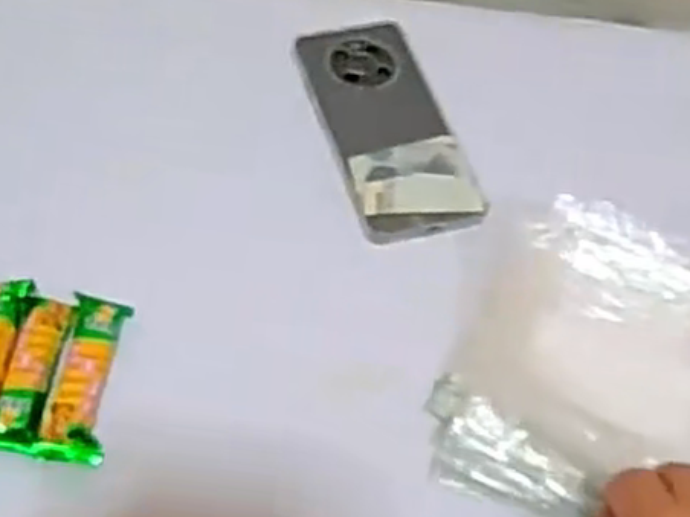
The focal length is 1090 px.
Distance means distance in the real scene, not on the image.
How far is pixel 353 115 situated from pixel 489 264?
0.129 metres

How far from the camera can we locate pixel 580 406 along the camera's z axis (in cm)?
55.6

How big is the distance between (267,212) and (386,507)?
0.190m

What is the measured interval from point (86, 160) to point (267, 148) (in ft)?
0.374

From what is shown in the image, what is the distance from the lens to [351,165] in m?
0.636

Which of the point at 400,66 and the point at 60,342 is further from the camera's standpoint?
the point at 400,66

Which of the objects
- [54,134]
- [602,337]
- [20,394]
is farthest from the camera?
[54,134]

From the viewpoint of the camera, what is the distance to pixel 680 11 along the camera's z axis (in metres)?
0.894

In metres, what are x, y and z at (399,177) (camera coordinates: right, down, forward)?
(0.031, -0.047, 0.633)

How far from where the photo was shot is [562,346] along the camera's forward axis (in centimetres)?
57.1

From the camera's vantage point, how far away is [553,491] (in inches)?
21.13

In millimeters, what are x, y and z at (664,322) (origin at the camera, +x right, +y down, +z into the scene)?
(169, 34, 592)

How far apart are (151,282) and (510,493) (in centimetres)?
21.9

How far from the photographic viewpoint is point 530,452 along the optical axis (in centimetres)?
54.1

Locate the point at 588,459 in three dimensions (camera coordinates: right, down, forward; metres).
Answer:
(0.119, 0.098, 0.545)

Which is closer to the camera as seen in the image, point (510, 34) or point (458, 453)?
point (458, 453)

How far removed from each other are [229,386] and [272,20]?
272mm

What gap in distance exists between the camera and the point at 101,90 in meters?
0.701

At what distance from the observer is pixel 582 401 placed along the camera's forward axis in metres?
0.558

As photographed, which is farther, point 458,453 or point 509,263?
point 509,263

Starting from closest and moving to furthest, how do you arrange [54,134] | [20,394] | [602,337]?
[20,394] → [602,337] → [54,134]

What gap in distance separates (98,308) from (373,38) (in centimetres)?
25.7

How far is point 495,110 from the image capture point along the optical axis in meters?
0.693
